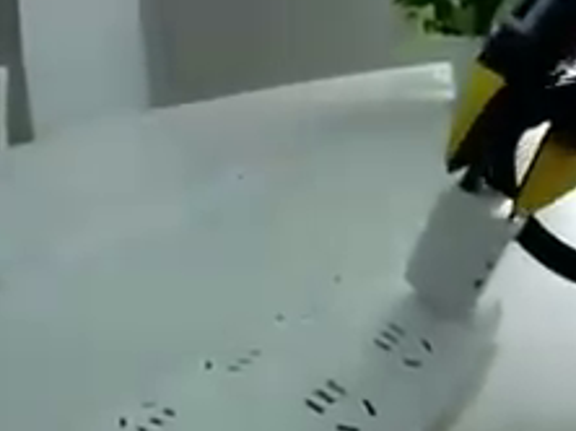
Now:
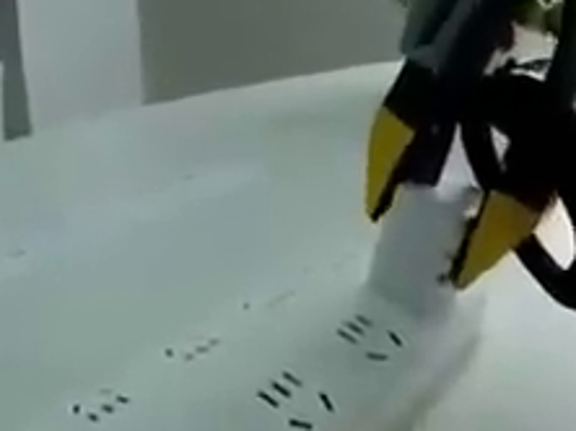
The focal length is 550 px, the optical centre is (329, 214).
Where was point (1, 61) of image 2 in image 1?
[5, 65]
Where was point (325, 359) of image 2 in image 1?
[366, 368]
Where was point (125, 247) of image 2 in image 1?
[146, 258]
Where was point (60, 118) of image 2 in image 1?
[65, 123]
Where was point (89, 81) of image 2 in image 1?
[91, 86]
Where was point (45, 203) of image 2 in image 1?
[60, 212]
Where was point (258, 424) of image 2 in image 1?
out of view
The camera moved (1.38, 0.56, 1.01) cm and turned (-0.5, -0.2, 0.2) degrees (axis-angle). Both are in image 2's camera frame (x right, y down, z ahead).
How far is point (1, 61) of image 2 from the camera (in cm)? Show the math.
Match in image 1: (5, 65)
Lens distortion: too large to triangulate
Depth by eye ~ 242.6 cm
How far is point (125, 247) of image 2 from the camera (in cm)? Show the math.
Match in image 1: (146, 258)
Lens distortion: too large to triangulate
Depth by eye ~ 37.5 cm
